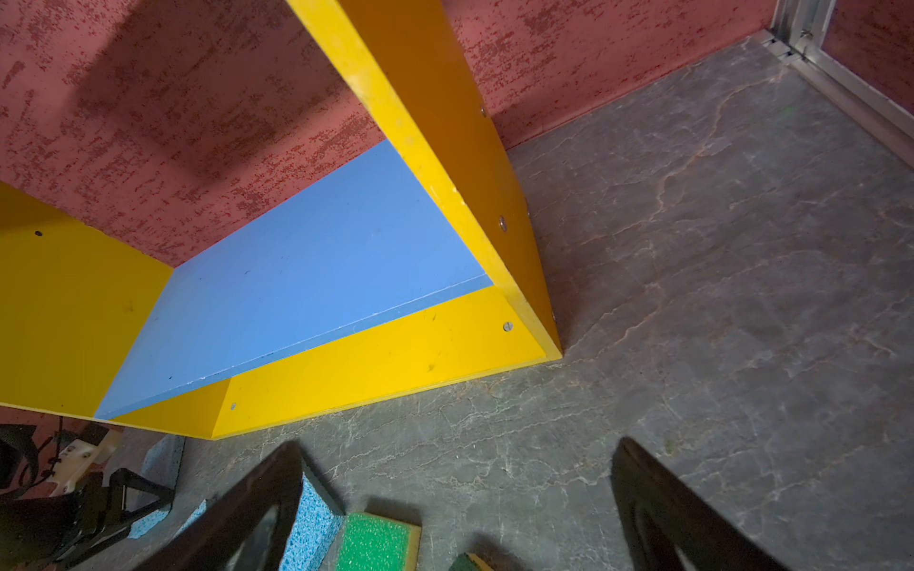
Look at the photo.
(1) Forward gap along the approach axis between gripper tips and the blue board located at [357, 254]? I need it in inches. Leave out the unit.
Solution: 7.0
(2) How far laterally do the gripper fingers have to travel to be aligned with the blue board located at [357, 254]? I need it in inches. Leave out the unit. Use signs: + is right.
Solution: -2.8
